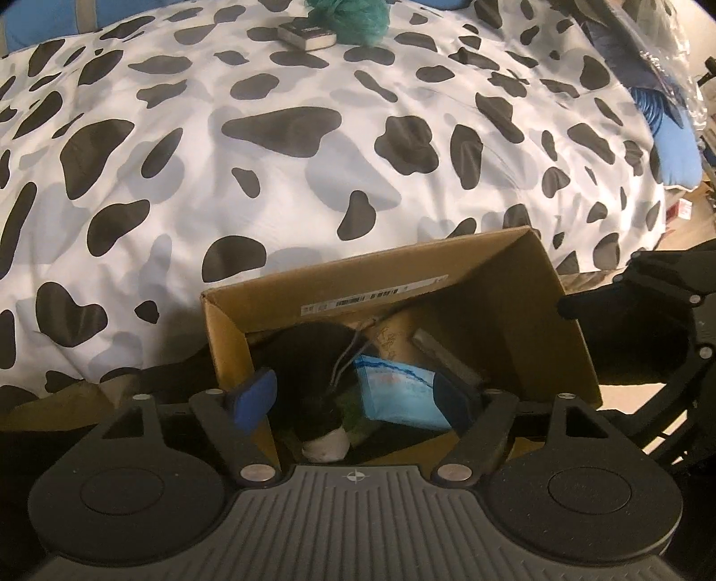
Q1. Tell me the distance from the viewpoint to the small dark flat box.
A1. Approximately 12.9in

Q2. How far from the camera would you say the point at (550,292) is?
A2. Approximately 9.8in

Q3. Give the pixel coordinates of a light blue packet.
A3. (398,393)

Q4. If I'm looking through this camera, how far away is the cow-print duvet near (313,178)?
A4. Approximately 10.1in

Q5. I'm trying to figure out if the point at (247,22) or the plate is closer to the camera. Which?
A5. No plate visible

